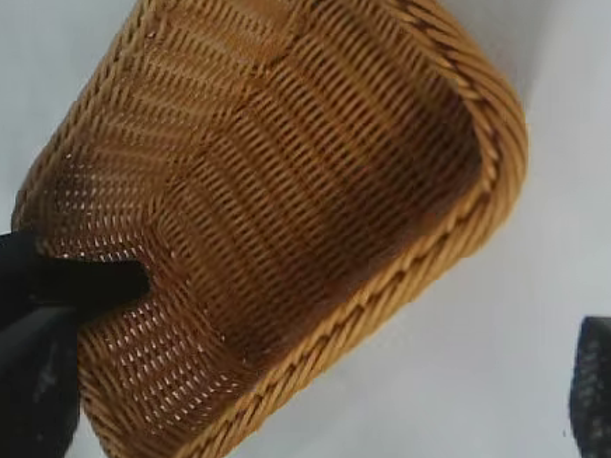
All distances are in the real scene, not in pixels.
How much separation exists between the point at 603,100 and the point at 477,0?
0.233 feet

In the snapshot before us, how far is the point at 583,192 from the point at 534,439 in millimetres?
109

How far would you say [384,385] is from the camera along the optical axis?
0.36m

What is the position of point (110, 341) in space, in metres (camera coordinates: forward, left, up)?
(0.376, 0.099, -0.057)

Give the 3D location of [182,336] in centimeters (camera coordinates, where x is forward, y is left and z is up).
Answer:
(39.4, 6.6, -5.7)

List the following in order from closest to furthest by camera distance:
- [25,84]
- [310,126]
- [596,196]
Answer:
[596,196], [310,126], [25,84]

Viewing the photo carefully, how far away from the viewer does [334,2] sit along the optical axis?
0.34m

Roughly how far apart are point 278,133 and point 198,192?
2.55 inches

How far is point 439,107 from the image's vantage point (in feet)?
1.02

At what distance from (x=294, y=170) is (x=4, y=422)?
0.27 meters

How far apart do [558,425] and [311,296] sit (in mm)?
128

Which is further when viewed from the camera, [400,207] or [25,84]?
[25,84]

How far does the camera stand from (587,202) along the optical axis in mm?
293

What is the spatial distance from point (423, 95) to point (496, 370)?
127 mm

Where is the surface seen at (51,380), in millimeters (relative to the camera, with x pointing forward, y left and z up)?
(113, 38, -23)

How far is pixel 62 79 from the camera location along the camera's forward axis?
0.49 meters

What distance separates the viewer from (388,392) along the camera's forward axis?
1.180 feet

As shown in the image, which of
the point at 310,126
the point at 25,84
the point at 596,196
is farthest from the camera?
the point at 25,84

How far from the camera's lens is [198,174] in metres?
0.40

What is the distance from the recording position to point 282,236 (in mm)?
376

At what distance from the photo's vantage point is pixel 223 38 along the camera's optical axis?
13.55 inches

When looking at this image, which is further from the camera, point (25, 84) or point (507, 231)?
point (25, 84)
